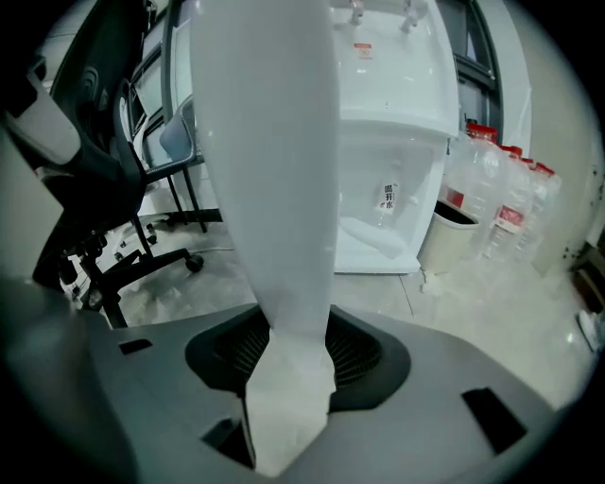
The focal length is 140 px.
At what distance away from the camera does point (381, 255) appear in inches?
15.57

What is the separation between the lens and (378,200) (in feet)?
1.31

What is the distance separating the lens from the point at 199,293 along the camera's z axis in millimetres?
393

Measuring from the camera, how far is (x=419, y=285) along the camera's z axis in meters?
0.34

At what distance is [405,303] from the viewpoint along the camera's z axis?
12.27 inches

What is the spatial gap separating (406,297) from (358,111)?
457mm

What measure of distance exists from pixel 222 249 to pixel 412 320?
72.3cm

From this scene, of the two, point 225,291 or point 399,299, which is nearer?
point 399,299

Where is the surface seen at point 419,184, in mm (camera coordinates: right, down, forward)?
(312, -137, 299)

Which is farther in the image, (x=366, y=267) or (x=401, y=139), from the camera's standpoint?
(x=366, y=267)

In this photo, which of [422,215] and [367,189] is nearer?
[422,215]

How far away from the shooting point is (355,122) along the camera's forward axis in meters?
0.21

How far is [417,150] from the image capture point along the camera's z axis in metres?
0.25

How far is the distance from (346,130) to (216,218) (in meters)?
0.90

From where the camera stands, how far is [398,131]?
0.695 ft

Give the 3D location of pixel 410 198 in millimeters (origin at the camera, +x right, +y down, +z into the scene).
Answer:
(310, -110, 336)

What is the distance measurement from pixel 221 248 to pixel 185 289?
9.65 inches
